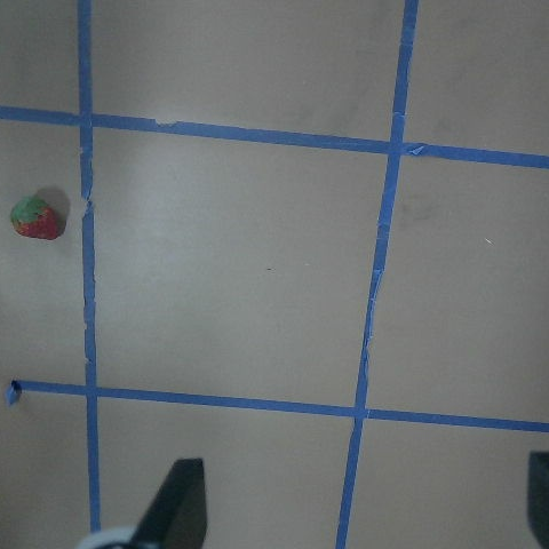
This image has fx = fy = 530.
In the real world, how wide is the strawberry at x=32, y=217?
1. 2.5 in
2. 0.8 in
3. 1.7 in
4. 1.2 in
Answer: 4.
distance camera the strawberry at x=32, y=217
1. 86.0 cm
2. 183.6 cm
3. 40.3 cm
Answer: 3.
